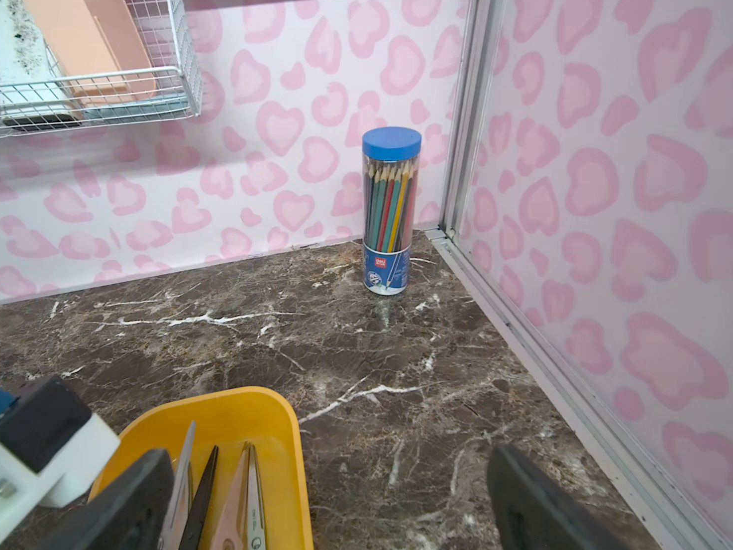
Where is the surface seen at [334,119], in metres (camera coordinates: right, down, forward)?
(-0.053, -0.227, 0.525)

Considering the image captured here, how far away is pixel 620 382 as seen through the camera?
1.372 ft

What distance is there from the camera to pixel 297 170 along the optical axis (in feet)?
1.809

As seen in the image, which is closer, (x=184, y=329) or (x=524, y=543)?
(x=524, y=543)

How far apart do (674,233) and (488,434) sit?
0.242m

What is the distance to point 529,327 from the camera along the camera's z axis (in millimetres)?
521

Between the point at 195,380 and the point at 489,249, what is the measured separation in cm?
49.7

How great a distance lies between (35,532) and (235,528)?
0.193 m

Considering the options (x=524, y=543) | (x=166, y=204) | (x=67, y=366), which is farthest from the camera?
(x=166, y=204)

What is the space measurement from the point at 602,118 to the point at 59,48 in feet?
1.721

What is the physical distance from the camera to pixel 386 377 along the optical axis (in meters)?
0.394

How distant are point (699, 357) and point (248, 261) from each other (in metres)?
0.556

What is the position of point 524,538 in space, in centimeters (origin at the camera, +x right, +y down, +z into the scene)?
(3.5, 5.5, 8.0)

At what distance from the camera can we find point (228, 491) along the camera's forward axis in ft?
0.976

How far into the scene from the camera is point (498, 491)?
90 millimetres

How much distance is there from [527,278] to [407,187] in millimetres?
250

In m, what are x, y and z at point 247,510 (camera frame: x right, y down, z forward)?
(-0.105, 0.193, 0.281)

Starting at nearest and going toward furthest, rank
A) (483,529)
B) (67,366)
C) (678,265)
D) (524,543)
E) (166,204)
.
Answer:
1. (524,543)
2. (483,529)
3. (678,265)
4. (67,366)
5. (166,204)

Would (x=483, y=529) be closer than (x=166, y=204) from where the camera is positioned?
Yes

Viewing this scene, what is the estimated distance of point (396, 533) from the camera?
0.282 m

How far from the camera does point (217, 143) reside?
19.29 inches

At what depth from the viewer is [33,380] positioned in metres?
0.374

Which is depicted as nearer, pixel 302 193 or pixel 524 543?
pixel 524 543
